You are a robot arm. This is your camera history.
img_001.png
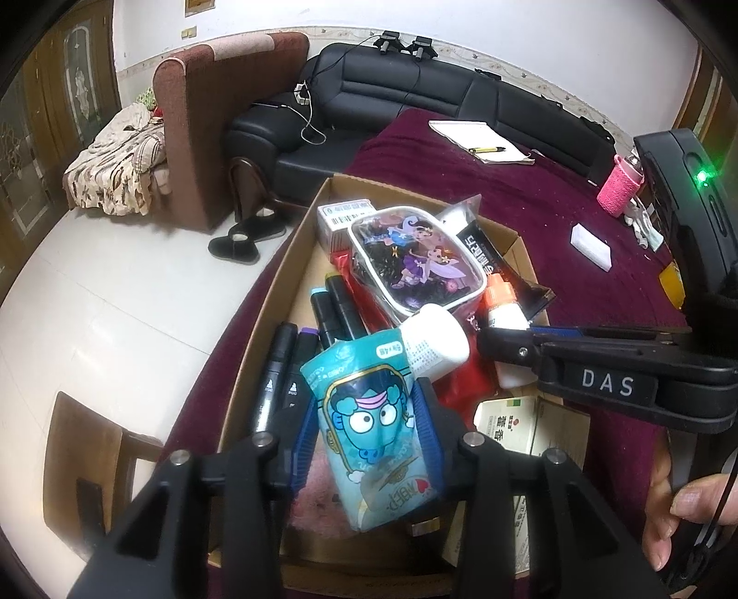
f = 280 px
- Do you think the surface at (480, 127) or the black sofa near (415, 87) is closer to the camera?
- The surface at (480, 127)
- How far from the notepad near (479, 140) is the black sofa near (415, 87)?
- 95.7 centimetres
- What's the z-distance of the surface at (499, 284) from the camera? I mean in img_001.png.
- 16.6 centimetres
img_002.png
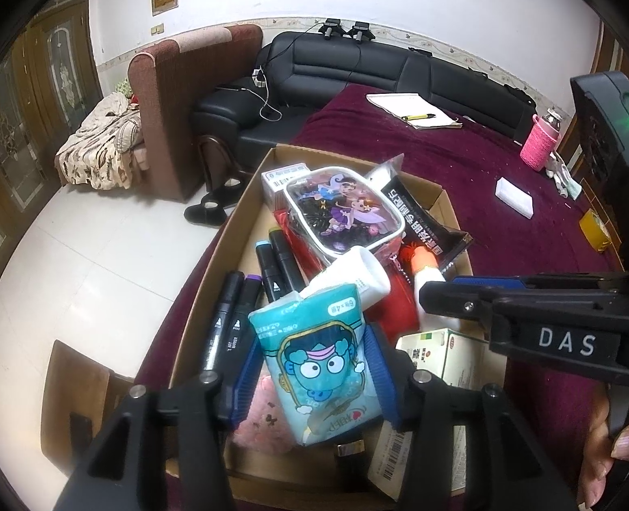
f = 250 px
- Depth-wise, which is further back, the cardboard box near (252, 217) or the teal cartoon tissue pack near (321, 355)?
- The cardboard box
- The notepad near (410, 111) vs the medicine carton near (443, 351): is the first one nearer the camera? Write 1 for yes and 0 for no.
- 0
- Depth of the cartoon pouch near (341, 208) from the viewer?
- 18.2 centimetres
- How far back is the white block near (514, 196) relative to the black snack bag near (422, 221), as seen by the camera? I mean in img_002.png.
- 14.5 centimetres
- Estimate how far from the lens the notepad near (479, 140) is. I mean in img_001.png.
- 49.5 centimetres
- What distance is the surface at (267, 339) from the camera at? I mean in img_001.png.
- 16.9 centimetres
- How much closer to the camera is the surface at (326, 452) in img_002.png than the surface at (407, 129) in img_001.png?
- 33.6 centimetres
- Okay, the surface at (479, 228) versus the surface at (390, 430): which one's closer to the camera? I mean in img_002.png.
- The surface at (390, 430)
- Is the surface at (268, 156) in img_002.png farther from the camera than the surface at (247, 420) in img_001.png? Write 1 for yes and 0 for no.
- 1
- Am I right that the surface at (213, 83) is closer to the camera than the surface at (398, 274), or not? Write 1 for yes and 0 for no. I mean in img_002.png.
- 0
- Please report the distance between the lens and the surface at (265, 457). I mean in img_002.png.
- 12.5 centimetres
